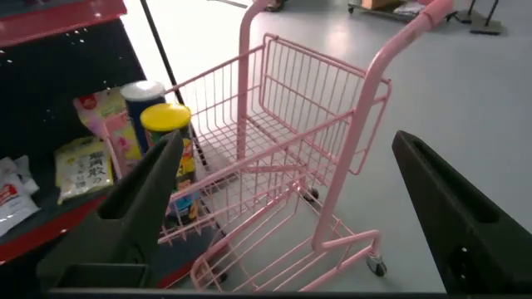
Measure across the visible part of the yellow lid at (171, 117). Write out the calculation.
True span ≈ 6.7 cm
Opposite edges: (140, 117), (190, 117)
Span in pixels = 190 − 140 = 50 px
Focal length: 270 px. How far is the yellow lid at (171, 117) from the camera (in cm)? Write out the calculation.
Depth = focal length × true span / span in pixels = 270 × 6.7 / 50 = 36.2 cm
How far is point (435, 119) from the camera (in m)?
1.548
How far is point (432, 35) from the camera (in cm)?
236.3
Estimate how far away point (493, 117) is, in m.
1.518
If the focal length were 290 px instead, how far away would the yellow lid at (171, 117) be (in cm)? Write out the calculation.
Depth = focal length × true span / span in pixels = 290 × 6.7 / 50 = 38.9 cm
